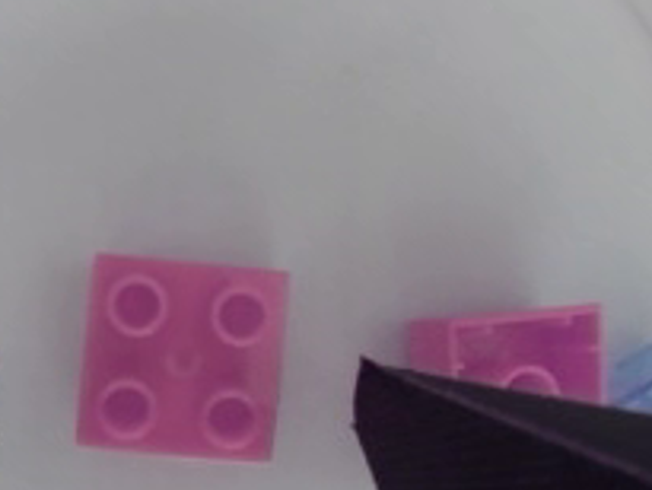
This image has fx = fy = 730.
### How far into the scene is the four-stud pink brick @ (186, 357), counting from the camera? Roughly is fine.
11 cm, roughly.

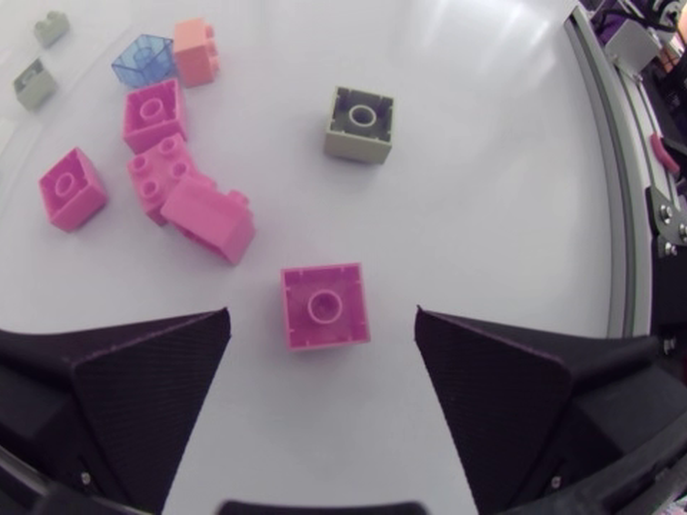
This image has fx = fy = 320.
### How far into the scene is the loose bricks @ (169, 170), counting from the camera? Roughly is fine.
12 cm, roughly.

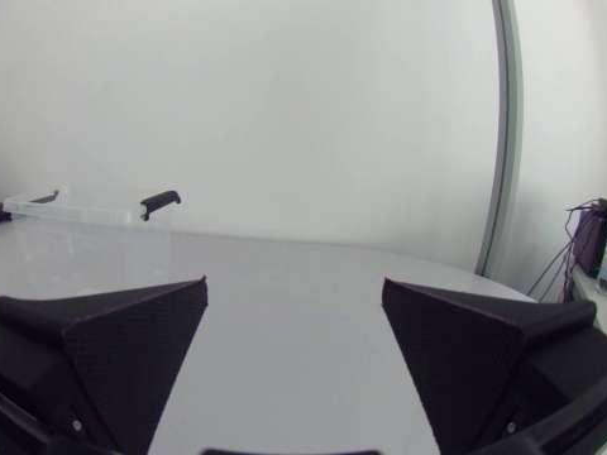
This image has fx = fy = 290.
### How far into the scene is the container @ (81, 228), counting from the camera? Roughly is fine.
28 cm, roughly.

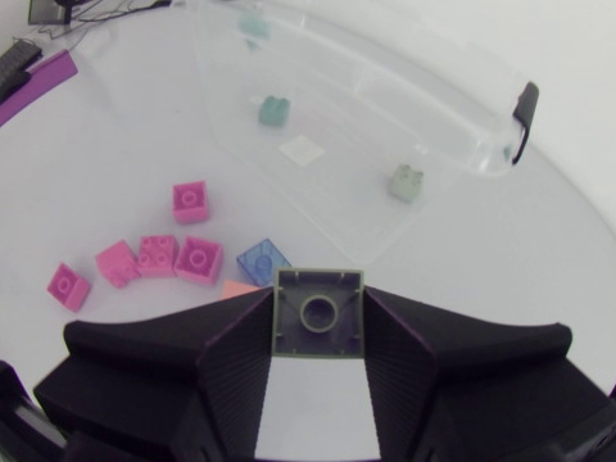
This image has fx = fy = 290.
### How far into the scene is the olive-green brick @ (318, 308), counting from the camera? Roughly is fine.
10 cm, roughly.

